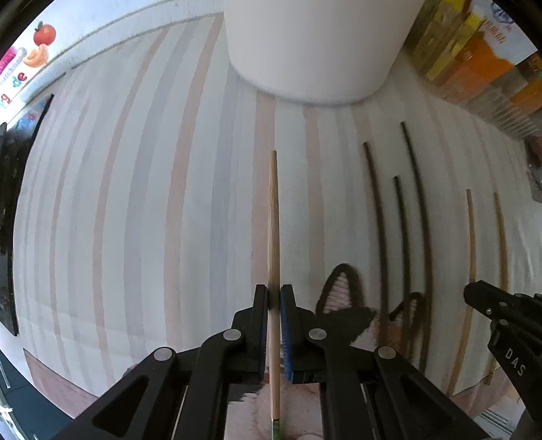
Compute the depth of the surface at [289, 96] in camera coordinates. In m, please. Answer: 0.194 m
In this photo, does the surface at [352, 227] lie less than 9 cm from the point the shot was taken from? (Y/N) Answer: N
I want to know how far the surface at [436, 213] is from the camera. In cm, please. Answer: 17.8 cm
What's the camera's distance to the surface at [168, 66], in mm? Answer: 194 mm
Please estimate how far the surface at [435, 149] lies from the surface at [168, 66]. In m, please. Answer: 0.312 m
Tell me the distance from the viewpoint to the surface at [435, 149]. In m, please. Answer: 0.191 m
